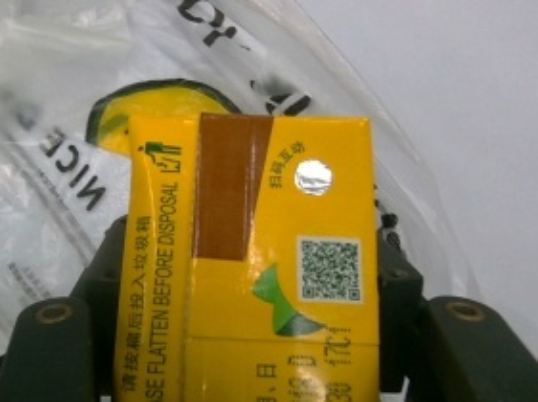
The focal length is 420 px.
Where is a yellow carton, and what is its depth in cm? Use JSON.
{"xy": [255, 372], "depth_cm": 7.0}
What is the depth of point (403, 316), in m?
0.08
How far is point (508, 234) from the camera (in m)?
0.20
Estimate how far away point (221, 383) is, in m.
0.07
